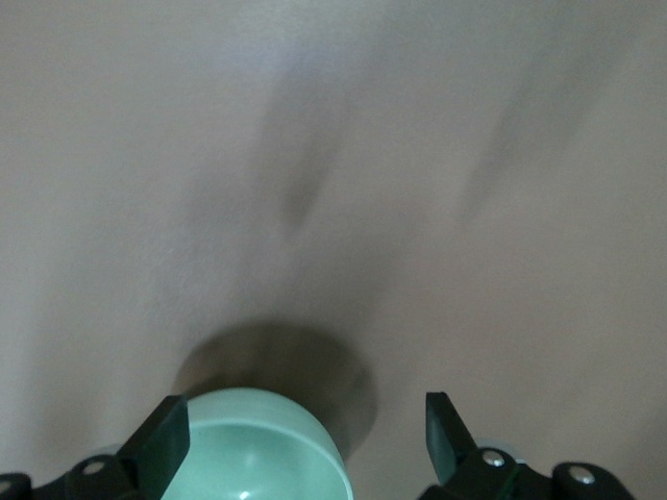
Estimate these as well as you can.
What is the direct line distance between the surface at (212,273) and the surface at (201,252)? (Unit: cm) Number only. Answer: 1.4
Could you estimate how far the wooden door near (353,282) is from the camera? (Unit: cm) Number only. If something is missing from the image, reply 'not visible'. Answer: not visible
